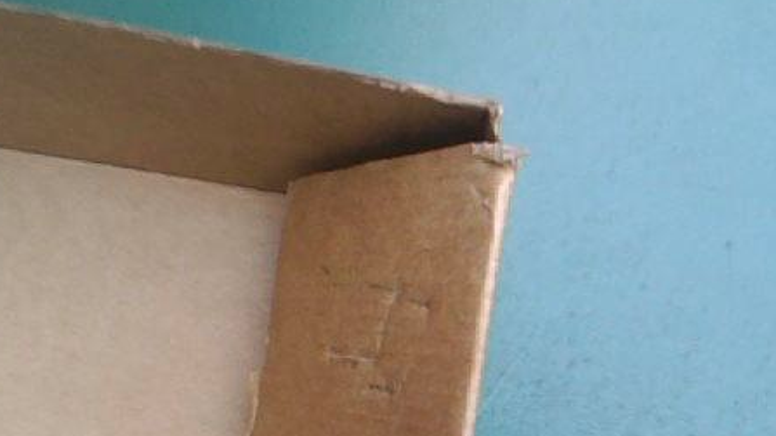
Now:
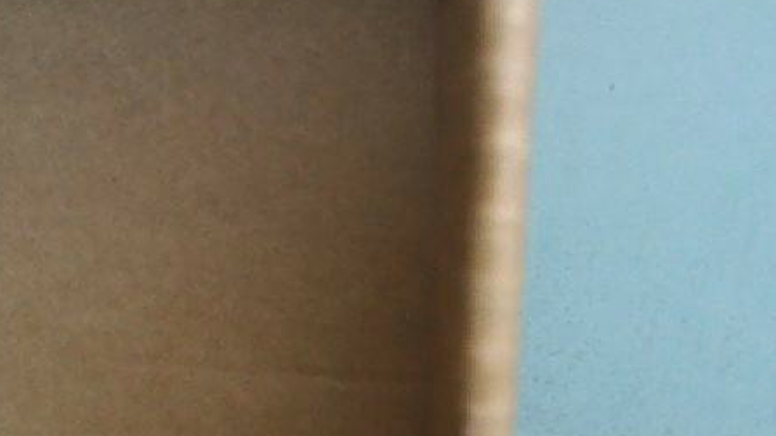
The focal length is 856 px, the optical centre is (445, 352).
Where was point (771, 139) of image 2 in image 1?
out of view
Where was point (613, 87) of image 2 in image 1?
out of view
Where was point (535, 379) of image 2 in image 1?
out of view
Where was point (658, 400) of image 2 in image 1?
out of view
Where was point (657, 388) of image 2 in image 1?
out of view
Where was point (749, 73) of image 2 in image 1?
out of view
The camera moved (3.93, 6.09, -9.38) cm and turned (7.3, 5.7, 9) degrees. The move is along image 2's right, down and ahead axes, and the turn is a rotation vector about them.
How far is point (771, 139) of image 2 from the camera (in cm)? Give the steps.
Same point in image 1: out of view, so can't triangulate
Depth by eye ≈ 43.6 cm
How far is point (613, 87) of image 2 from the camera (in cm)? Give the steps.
Same point in image 1: out of view, so can't triangulate
Depth by eye ≈ 43.0 cm
